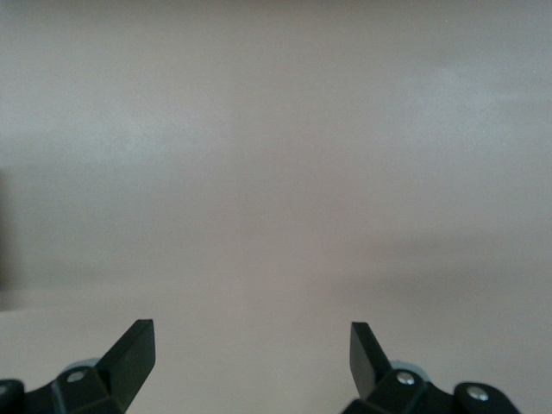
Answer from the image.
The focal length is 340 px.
How far from the camera would you say point [511, 319] is?
a: 0.598 m
b: 1.248 m
a
Tell me how far into the scene point [383, 74] sits, measured from the camera.
a: 0.558 m
b: 0.211 m
c: 0.343 m
a
Please estimate how far point [470, 229] lies from point [152, 226].
a: 0.118 m
b: 1.215 m
c: 0.558 m
d: 0.256 m
c
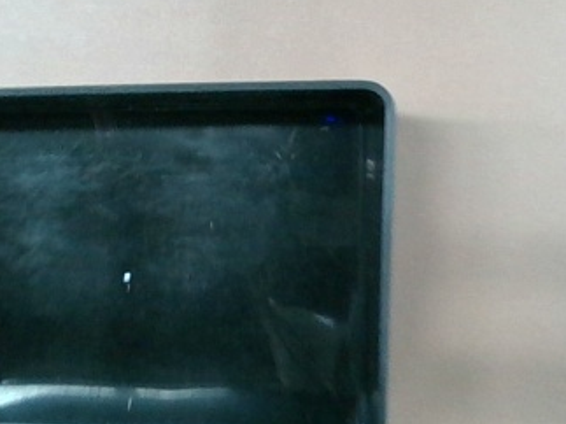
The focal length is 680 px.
How far from the camera would you say point [81, 391] is?
a: 0.439 m
b: 0.802 m
c: 1.464 m
a
Tell me how far into the scene point [556, 235] sits, measured from the camera.
a: 0.099 m
b: 0.203 m
c: 0.417 m
d: 0.048 m
c
Please estimate how far point [340, 354] lies from point [551, 382].
a: 0.254 m
b: 0.472 m
c: 0.877 m
d: 0.137 m
d
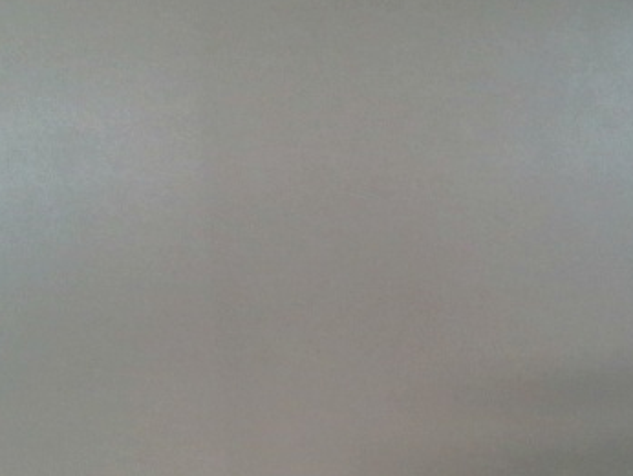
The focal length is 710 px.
How far from the camera would you say point [632, 218] is?
a: 0.959 m
b: 0.586 m
c: 1.570 m
b
Tell me how far into the scene point [39, 456] sits, measured from the camera.
a: 0.569 m
b: 0.262 m
c: 1.235 m
a
Please estimate how far point [59, 339] lies from point [39, 456].
a: 0.011 m
b: 0.101 m
c: 0.023 m
d: 0.048 m
b
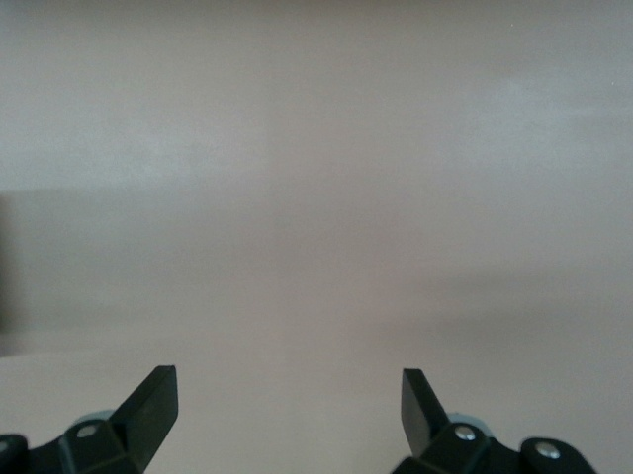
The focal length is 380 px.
How far from the camera would you say point [397, 173] is?
a: 0.333 m
b: 0.114 m
c: 0.571 m
d: 0.195 m
c
Tell me how far into the scene point [50, 206] sits, measured from the camera.
a: 0.283 m
b: 0.572 m
b
Please estimate how far point [545, 157] lies from point [203, 113].
a: 0.772 m
b: 0.513 m
b
